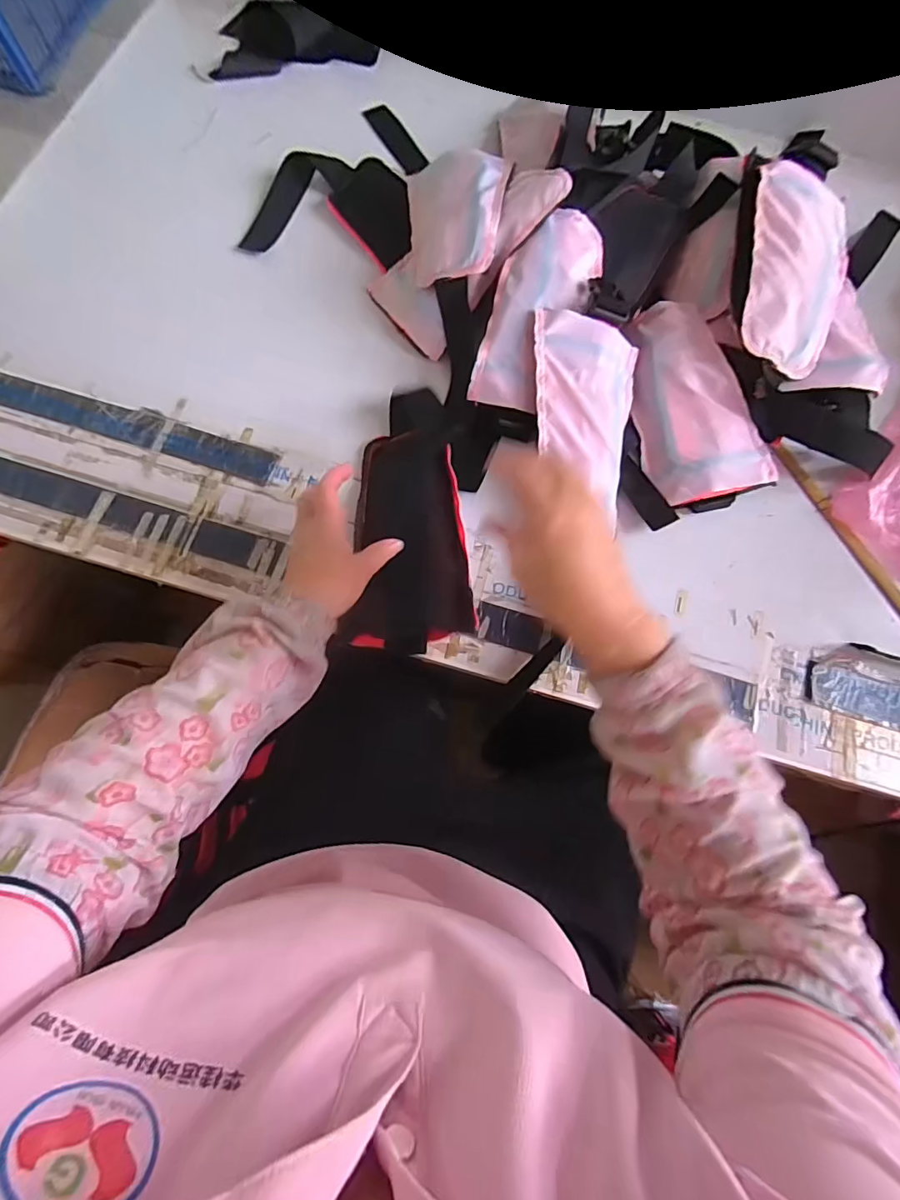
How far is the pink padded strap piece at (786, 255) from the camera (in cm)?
54.8
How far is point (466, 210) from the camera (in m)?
0.545
